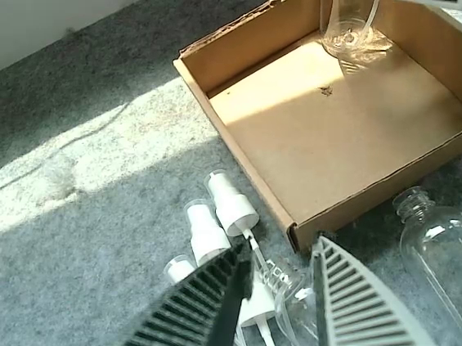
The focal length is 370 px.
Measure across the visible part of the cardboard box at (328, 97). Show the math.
Actual size ~ 15.4 cm
Edge pixels: (235, 156), (454, 19)
Size in pixels = sqrt((454 - 235)**2 + (156 - 19)**2) = 258 px
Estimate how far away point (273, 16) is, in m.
0.270
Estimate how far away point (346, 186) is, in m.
0.231
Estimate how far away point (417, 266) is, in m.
0.205
